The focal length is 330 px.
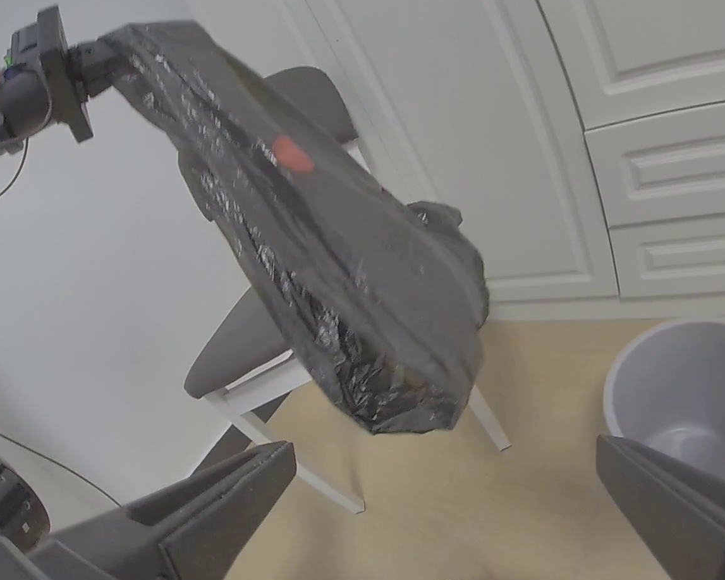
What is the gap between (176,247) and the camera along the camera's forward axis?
3.088 ft

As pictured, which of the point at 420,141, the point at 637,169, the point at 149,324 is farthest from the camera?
the point at 149,324

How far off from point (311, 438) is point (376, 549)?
1.352 feet

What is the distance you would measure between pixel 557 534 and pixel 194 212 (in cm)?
117.1

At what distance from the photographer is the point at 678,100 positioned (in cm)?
28.3

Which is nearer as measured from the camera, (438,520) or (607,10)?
(607,10)

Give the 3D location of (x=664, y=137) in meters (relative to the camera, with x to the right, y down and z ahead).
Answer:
(0.437, -0.232, 0.324)

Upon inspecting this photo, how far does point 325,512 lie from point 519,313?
2.213ft

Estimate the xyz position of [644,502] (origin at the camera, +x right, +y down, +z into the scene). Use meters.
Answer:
(0.065, 0.054, 0.052)

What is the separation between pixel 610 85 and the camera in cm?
34.1

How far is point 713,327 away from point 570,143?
36.1 cm

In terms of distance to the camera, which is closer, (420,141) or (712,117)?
(712,117)

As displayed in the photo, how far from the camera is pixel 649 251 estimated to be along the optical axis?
1.484ft

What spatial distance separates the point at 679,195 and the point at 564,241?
238mm

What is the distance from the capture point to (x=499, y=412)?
24.54 inches

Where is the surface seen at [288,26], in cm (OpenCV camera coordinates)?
(-19.3, -57.3, 61.3)

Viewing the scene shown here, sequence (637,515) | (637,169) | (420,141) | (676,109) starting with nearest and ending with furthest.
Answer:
(637,515) < (676,109) < (637,169) < (420,141)

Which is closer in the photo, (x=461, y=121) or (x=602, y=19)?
(x=602, y=19)

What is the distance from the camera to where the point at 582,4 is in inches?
11.51

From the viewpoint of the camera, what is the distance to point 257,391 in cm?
45.7

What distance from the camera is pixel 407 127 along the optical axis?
2.028ft

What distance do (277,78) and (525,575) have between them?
3.245 feet

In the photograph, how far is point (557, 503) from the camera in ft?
1.349
